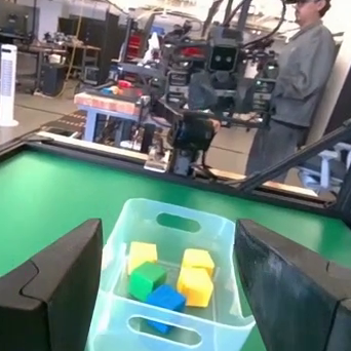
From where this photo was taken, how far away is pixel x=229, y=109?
Its depth is about 56.1 cm.
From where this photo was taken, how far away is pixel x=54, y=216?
Its depth is about 49.5 cm.
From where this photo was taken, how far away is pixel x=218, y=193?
Its depth is about 74.1 cm.
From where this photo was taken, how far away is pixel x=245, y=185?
Its depth is about 74.6 cm.
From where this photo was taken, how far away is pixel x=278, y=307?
Its depth is about 8.2 cm.
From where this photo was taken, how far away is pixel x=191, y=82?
Its depth is about 55.2 cm.
